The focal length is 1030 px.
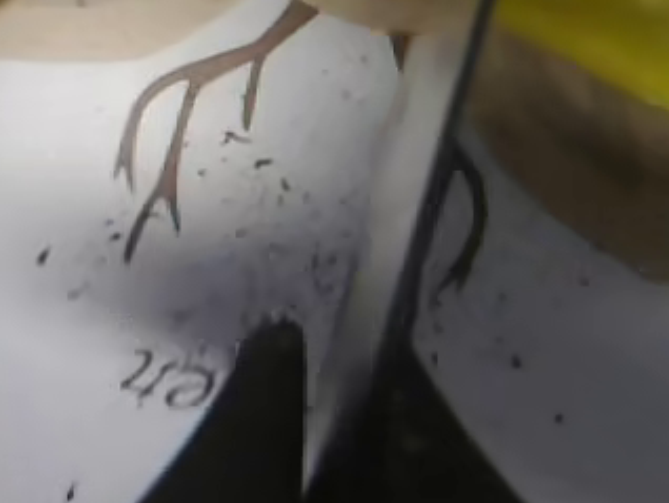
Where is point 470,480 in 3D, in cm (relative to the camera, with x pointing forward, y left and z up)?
(8.9, -1.1, -1.9)

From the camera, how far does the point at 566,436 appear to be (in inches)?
7.89

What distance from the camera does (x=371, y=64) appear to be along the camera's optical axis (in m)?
0.186

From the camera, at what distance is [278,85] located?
0.614 ft

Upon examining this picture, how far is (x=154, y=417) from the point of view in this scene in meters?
0.200

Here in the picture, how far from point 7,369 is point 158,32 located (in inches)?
2.76

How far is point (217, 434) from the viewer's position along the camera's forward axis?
9.5 centimetres

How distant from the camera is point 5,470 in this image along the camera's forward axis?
0.663ft

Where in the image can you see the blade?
(474,45)

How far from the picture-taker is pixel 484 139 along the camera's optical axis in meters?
0.189

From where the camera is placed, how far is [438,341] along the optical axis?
0.197 metres

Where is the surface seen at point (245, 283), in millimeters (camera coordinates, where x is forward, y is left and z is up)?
(195, 17, -6)

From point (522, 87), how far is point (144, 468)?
3.98 inches

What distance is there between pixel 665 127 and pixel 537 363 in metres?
0.049

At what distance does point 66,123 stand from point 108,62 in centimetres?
1.4
